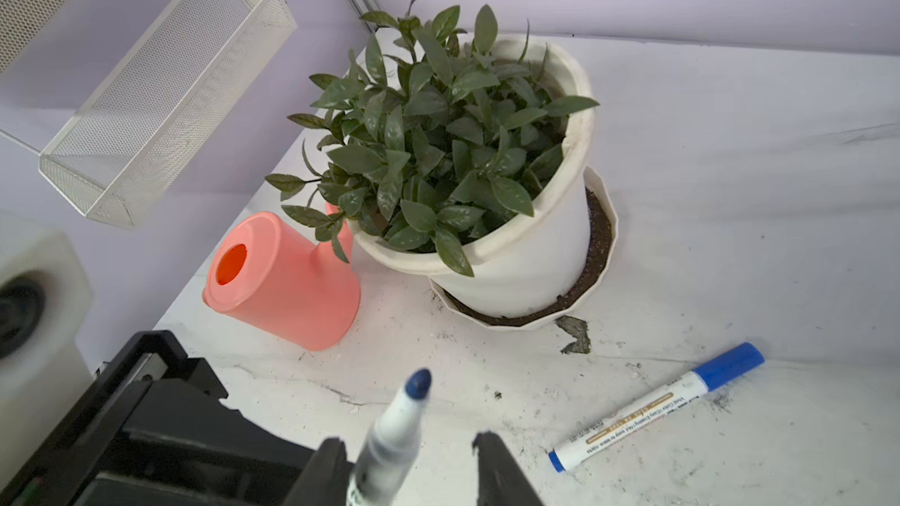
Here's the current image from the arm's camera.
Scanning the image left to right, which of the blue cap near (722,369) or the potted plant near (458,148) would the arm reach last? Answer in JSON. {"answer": "the blue cap"}
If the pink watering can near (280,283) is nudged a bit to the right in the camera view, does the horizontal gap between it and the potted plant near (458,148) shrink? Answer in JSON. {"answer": "yes"}
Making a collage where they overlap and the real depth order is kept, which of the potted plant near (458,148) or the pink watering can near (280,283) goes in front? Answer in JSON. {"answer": "the potted plant"}
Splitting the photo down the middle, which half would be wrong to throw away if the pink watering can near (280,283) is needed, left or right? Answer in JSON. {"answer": "left"}
